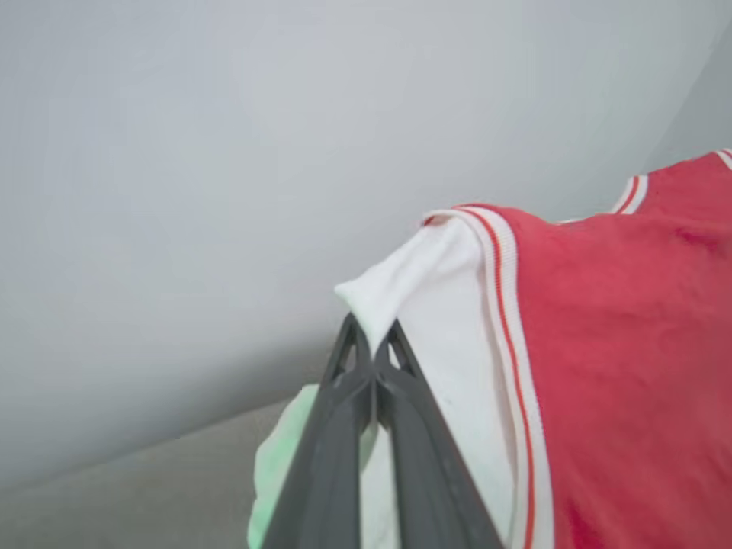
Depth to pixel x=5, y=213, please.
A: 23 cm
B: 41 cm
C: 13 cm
A
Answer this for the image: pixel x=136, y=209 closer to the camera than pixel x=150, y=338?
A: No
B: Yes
B
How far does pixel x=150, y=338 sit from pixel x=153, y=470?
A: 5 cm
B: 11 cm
B
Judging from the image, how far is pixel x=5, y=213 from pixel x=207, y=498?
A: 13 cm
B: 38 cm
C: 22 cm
C
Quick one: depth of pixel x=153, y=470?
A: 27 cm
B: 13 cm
A
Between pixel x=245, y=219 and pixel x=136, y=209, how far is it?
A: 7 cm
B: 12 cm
A
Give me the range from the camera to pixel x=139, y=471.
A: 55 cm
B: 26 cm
B
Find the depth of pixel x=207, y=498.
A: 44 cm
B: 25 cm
B
